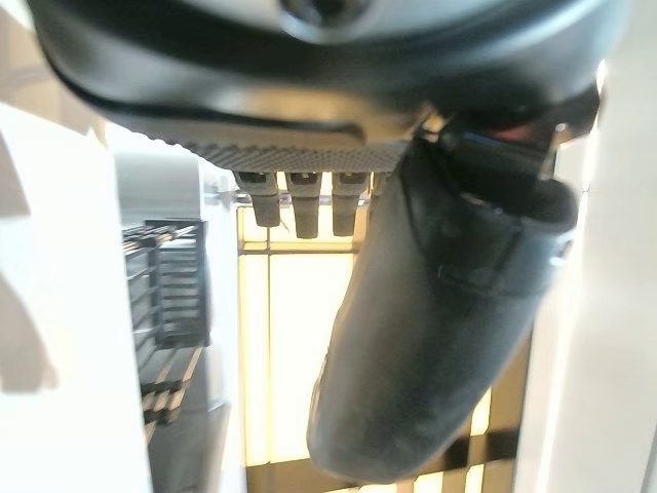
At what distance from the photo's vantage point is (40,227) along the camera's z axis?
3.62 inches

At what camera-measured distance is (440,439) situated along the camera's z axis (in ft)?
0.240

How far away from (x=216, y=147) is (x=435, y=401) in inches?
2.94

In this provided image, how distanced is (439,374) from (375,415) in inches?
0.81

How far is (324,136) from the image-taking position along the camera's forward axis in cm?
6.2

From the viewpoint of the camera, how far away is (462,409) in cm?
6.7

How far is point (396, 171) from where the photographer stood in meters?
0.058

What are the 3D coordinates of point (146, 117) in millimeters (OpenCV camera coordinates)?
(-38, -27, 60)

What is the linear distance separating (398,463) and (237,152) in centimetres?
8.7

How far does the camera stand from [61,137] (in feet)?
0.327

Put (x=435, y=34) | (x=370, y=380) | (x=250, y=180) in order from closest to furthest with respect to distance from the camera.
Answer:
(x=435, y=34)
(x=370, y=380)
(x=250, y=180)

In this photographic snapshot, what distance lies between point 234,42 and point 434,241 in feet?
0.137

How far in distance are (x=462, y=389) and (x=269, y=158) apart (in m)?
0.069

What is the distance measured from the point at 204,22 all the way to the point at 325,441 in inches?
3.73

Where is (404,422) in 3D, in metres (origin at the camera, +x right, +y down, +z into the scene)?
(0.014, 0.037, 0.071)

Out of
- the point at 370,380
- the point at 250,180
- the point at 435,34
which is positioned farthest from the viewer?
the point at 250,180

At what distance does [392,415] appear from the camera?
7.1 cm

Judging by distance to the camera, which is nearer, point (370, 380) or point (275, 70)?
point (275, 70)

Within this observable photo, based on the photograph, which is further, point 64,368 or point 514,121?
point 64,368

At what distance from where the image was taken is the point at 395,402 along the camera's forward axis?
6.9 centimetres

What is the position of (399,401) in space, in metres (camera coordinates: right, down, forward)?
(0.012, 0.030, 0.068)

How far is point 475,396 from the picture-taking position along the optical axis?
6.6cm
